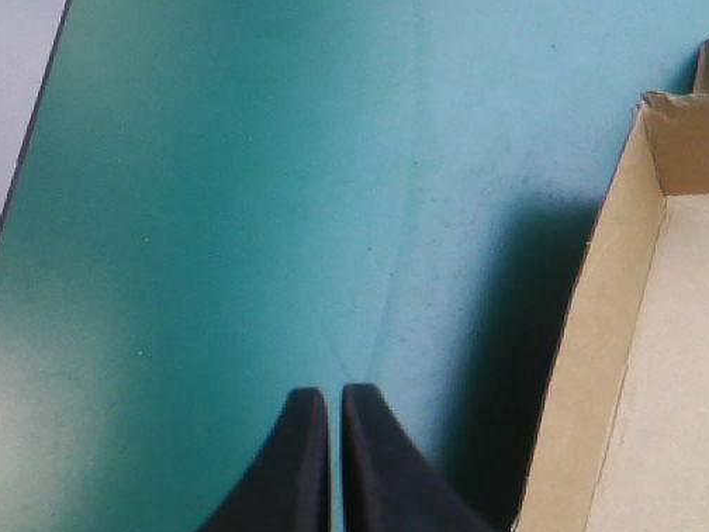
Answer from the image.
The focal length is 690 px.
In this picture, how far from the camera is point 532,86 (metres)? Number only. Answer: 0.404
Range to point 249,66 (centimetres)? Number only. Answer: 37.6
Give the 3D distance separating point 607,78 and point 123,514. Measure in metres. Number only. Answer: 0.351
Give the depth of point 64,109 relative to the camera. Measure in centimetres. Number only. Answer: 35.5
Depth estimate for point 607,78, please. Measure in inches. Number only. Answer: 16.3
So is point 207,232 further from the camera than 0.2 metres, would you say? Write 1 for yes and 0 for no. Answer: 1
